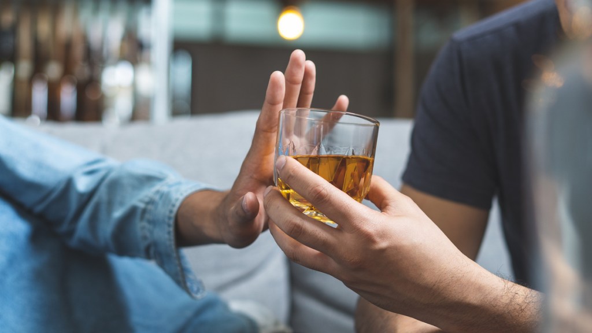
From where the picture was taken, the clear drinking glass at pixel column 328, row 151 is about 63 cm away.
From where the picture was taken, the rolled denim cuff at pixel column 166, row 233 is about 79 cm away.
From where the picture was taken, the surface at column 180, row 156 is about 113 cm away.
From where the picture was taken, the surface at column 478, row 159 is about 91 cm away.
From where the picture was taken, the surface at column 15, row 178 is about 80 cm away.
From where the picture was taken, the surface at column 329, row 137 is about 63 cm away.
